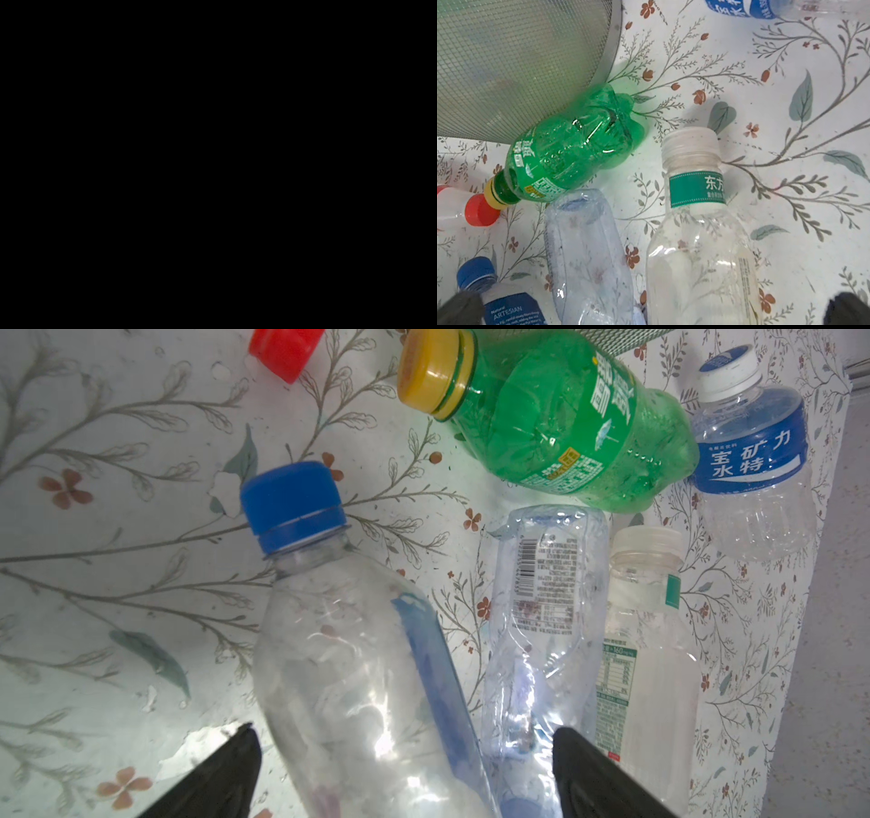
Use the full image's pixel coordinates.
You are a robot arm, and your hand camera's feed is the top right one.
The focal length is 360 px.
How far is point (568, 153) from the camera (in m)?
0.280
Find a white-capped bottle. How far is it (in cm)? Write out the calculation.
Pixel: (702, 298)
Edges: (647, 286), (757, 281)
Apparent size = √((757 − 647)² + (286 − 281)²) = 110 px
True size ≈ 6.5 cm
Distance from the camera = focal length × true size ÷ apparent size = 360 × 6.5 ÷ 110 = 21.3 cm
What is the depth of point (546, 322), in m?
0.320
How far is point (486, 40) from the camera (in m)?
0.252
